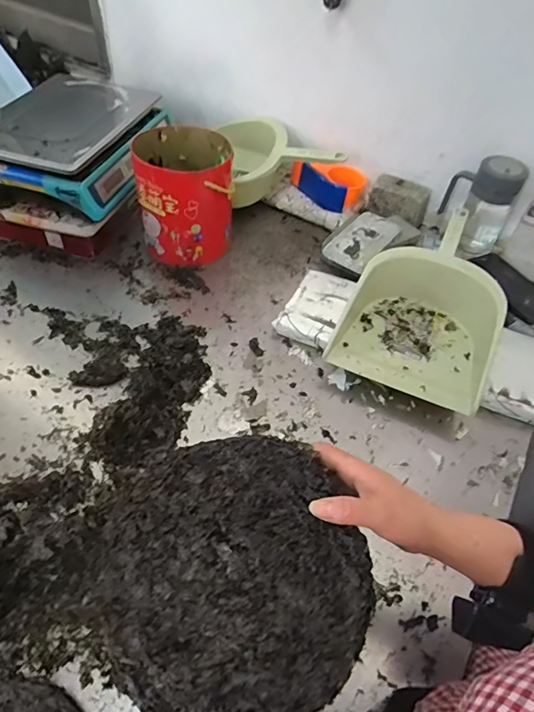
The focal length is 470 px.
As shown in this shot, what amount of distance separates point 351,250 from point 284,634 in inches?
24.30

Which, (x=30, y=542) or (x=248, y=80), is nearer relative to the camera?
(x=30, y=542)

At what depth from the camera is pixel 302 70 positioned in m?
0.884

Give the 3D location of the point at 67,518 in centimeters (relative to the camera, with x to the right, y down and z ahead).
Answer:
(-22.5, 18.4, 53.0)

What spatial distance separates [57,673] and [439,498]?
457 mm

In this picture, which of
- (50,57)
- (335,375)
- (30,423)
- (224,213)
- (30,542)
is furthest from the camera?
(50,57)

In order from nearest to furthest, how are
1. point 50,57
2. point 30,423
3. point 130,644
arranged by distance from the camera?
point 130,644, point 30,423, point 50,57

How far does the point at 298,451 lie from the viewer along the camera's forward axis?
16.21 inches

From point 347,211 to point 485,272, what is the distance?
1.176 feet

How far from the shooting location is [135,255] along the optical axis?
2.851 ft

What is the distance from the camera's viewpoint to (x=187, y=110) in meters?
1.112

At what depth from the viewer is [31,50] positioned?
121.7 centimetres

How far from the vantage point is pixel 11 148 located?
2.448 ft

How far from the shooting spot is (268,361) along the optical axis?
72.1 centimetres

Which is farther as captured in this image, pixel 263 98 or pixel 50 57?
pixel 50 57

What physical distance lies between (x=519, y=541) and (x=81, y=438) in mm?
502

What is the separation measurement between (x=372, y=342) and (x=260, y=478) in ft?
1.278

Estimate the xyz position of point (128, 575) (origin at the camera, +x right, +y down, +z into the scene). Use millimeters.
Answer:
(-99, 156, 334)

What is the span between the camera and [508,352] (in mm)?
718

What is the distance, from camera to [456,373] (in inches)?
26.81

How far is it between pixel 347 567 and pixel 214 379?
0.384 meters

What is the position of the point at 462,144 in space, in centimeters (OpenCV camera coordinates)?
(34.5, -37.3, 81.8)
